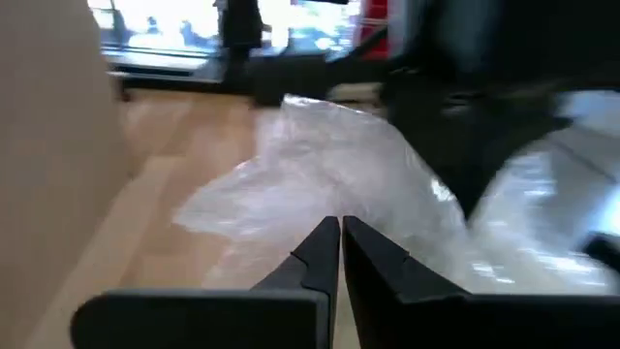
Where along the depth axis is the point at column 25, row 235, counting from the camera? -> Around 19.8 centimeters
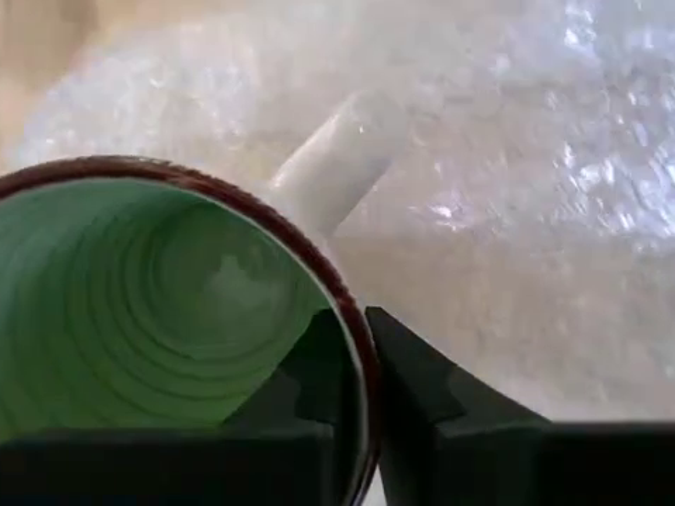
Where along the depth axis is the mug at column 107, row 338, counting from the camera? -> Around 11.9 centimeters
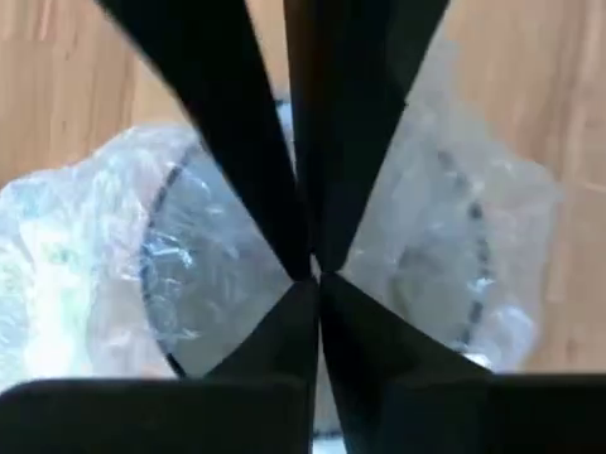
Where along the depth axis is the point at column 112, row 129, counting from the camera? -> Around 19.8 centimeters
